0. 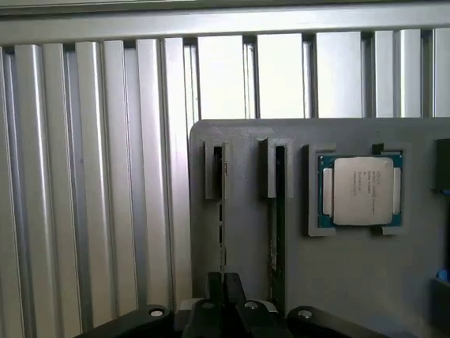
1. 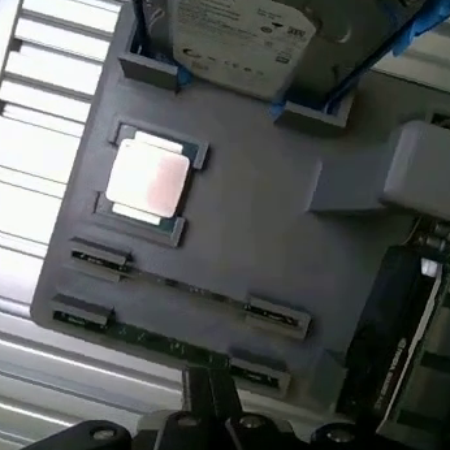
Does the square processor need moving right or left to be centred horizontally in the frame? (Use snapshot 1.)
Right.
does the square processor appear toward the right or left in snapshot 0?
Right.
